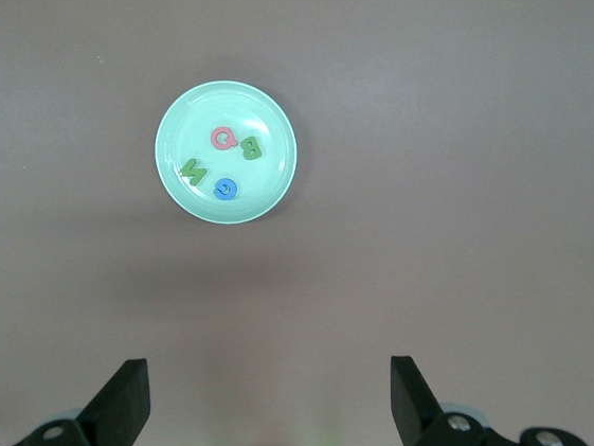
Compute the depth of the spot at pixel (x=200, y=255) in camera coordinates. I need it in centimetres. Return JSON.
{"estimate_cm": 62.5}
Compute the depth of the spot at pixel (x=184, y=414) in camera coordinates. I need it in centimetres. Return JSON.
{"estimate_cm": 67.9}
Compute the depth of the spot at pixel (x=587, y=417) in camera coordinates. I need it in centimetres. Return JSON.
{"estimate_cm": 66.8}
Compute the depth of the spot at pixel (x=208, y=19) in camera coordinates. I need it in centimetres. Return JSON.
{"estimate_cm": 55.9}
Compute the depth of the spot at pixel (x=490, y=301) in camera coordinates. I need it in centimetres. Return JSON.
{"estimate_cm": 63.1}
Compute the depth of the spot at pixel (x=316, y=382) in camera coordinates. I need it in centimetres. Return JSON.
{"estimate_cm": 66.3}
